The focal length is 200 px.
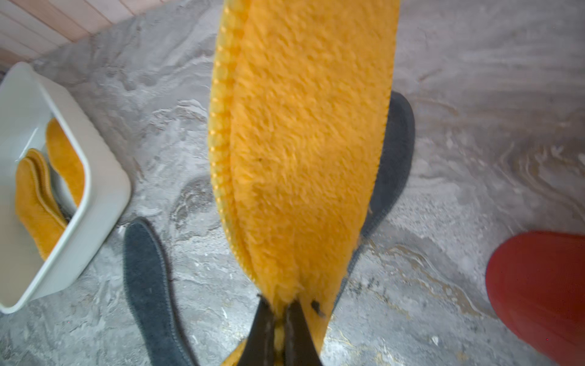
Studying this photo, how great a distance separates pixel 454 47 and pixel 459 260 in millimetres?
200

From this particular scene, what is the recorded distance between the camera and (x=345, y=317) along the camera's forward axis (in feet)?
0.705

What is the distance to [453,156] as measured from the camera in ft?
0.661

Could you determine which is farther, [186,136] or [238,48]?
[186,136]

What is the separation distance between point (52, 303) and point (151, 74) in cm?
42.1

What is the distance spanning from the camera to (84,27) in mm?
440

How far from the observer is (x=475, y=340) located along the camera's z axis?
0.594 feet

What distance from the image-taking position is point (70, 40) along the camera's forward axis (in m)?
0.466

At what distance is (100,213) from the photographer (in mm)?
288

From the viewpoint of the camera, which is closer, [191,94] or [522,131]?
[522,131]

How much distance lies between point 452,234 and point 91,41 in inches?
26.90

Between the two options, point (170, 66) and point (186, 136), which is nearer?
point (186, 136)

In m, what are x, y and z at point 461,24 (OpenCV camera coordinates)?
(0.189, -0.152, 0.213)

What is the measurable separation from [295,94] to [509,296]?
241mm

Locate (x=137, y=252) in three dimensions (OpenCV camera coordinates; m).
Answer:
(-0.214, 0.101, 0.307)

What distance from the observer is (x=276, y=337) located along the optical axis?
70mm

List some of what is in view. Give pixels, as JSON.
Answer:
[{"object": "yellow insole", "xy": [303, 142]}]

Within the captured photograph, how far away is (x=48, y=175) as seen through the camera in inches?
14.96
